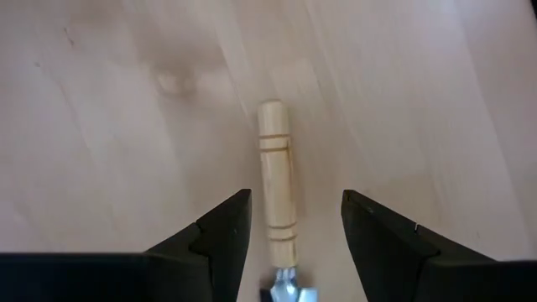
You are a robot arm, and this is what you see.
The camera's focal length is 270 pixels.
With respect to the gripper tips, the lateral displacement of the wooden handle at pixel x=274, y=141 is 8 mm to the left.
The image puts the wooden handle at a depth of 154 mm.
